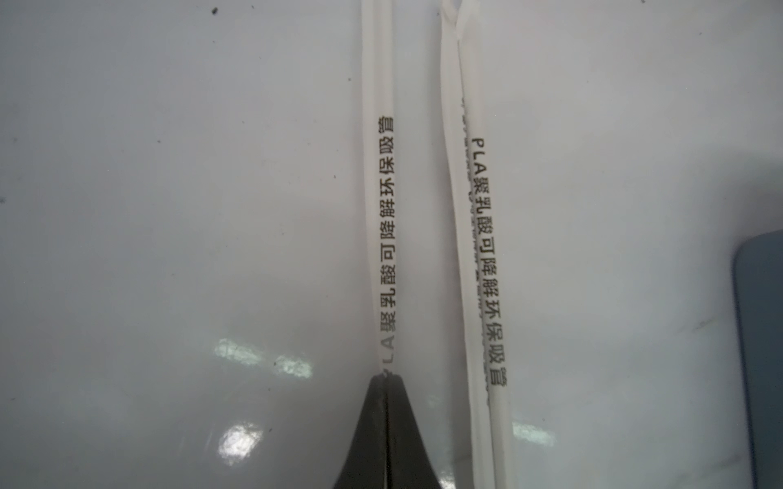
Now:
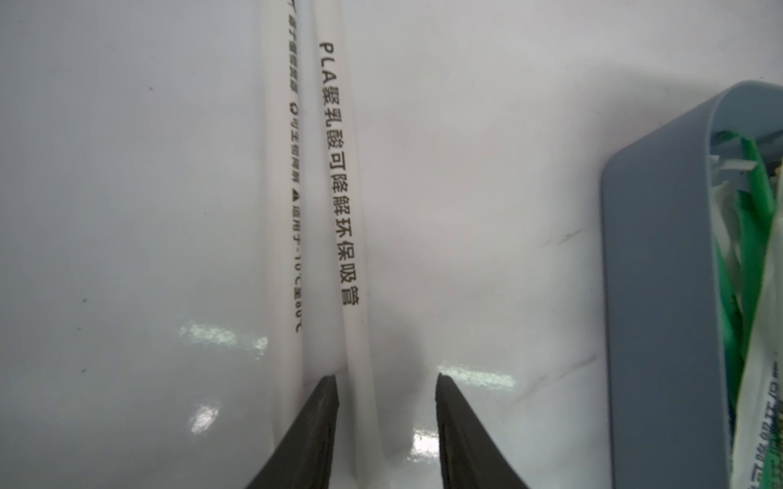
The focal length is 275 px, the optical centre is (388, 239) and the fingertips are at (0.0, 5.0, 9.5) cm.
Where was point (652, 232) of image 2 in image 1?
out of view
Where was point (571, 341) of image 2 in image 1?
[712, 439]
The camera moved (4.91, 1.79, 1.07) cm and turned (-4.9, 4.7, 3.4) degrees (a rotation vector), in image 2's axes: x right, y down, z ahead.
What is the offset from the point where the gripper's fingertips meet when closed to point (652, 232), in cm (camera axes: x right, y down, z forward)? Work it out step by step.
In image 1: out of view, so can't triangulate
Depth ≈ 10.9 cm
Right of the camera = (x − centre x) × depth / focal length = (652 − 388) × 10.9 / 275 = 10.5 cm
Down from the camera = (y − centre y) × depth / focal length = (232 − 239) × 10.9 / 275 = -0.3 cm
From the fingertips = (right, down, depth) − fingertips = (10.5, -0.3, 10.9) − (0.0, 5.0, 9.5) = (10.5, -5.3, 1.4) cm
If I closed now, would that point be between the fingertips? no
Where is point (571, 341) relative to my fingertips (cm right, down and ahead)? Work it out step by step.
In image 1: (712, 439)
Lens distortion: small
Without the rotation = (712, 439) rotated by (4.9, -4.7, -3.4) degrees = (658, 374)
Disparity in x = 658 − 571 = 87 px
Pixels from centre = 658 − 388 = 270 px
Depth = (focal length × move right − pixels from centre × move ahead) / disparity = (275 × 4.91 − 270 × 1.07) / 87 = (1350.25 − 288.9) / 87 = 1061.35 / 87 = 12.2 cm
Right of the camera ≈ 8.2 cm
Down from the camera ≈ 4.3 cm
From the fingertips = (right, down, depth) − fingertips = (8.2, 4.3, 12.2) − (0.0, 5.0, 9.5) = (8.2, -0.7, 2.7) cm
If I closed now, would that point be between the fingertips? no
